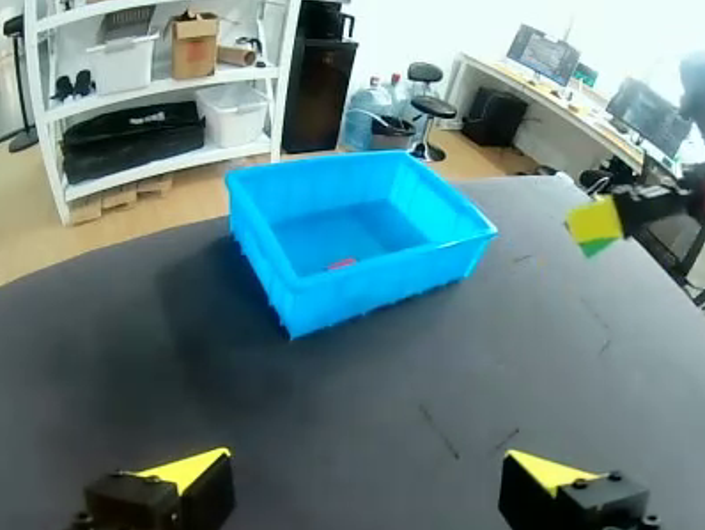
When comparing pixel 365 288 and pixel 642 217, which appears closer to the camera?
pixel 642 217

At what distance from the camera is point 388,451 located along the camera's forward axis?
24.4 centimetres

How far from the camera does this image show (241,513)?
0.194m

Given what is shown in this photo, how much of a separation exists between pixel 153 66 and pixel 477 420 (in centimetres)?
179.8

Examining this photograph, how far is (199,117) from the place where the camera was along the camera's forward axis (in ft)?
5.481

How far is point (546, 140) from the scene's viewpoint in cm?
262.9

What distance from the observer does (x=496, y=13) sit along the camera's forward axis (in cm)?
224.2

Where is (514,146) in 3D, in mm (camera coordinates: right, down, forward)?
(1378, -1072, 2916)

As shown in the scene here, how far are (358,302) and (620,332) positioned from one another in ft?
1.196

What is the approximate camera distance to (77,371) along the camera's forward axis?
239 millimetres

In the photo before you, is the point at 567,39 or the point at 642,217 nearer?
the point at 642,217

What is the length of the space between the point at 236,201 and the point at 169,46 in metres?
1.591

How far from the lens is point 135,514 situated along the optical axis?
2.46 inches

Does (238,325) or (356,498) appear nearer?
(356,498)

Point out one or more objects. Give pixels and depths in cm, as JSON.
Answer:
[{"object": "held green cube", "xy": [597, 249], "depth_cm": 16.8}]

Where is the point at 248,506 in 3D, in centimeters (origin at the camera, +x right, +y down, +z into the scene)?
(-7.0, 15.4, 19.9)

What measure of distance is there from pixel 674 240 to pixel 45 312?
2227mm

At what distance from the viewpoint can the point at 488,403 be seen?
28.7cm
